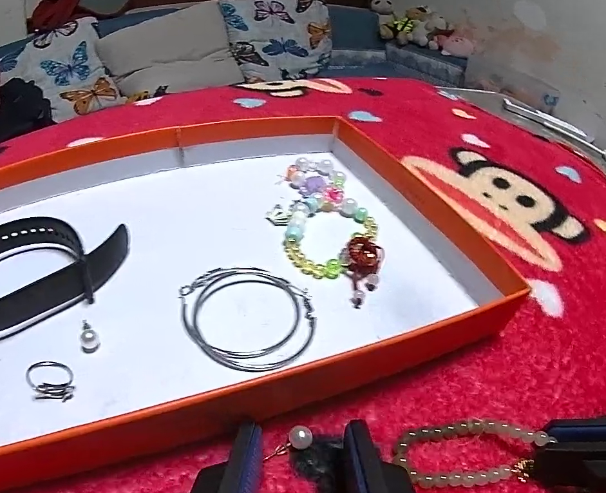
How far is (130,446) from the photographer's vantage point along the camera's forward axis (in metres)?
0.097

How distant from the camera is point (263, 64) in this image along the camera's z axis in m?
1.691

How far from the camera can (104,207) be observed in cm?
21.3

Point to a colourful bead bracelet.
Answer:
[330, 230]

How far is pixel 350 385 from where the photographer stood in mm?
131

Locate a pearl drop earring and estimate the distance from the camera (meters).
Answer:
[301, 436], 0.119 meters

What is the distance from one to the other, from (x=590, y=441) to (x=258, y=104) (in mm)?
376

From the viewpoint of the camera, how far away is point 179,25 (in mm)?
1477

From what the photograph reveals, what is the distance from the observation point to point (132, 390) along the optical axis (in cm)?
12.6

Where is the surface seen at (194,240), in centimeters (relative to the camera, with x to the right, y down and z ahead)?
(-5.5, -0.4, 19.6)

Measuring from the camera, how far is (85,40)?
4.217 feet

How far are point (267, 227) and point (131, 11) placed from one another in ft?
6.228

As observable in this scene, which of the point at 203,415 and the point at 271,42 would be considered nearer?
the point at 203,415

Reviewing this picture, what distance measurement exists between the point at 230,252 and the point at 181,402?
4.05 inches

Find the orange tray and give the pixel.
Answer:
(173, 438)

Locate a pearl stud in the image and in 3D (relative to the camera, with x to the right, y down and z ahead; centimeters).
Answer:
(89, 339), at (-8.6, 3.4, 13.8)

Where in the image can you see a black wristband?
[15, 281]

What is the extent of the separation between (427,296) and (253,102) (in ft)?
0.926

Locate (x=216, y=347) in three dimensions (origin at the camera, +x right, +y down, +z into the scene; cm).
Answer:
(-3.3, 3.8, 14.6)

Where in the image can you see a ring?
(50,385)

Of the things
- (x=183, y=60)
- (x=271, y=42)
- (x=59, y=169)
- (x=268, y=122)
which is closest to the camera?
(x=59, y=169)

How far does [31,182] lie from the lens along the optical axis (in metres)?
0.208

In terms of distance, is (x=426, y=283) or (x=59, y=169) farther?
(x=59, y=169)
